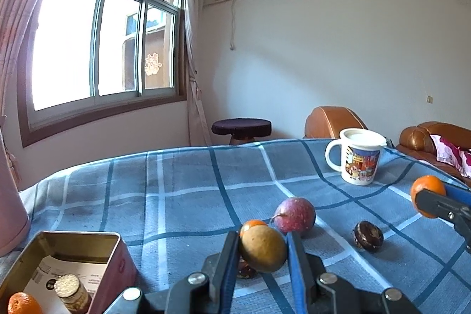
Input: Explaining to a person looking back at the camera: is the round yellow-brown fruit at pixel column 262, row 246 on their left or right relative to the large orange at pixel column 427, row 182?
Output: Right.
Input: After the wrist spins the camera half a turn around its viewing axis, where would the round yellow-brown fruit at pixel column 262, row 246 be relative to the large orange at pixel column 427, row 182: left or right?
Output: Right.
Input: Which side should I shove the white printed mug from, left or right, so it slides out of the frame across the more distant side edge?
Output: Right.
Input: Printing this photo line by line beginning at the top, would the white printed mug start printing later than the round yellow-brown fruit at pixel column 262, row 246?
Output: No.
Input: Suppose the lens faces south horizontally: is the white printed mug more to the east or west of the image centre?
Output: West.
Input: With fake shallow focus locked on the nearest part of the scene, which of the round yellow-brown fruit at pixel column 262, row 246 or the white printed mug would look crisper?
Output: The round yellow-brown fruit.
